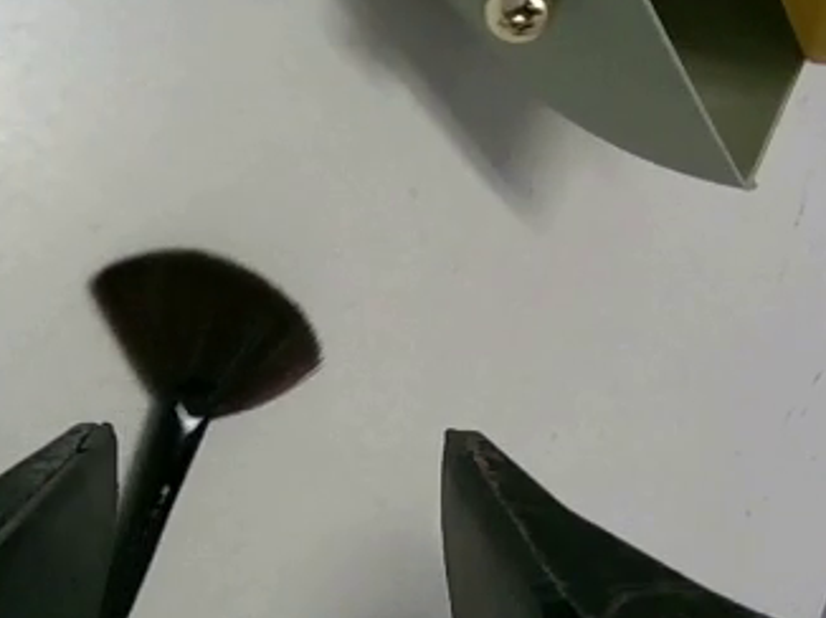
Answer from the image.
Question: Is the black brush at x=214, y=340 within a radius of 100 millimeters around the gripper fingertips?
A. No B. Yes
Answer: A

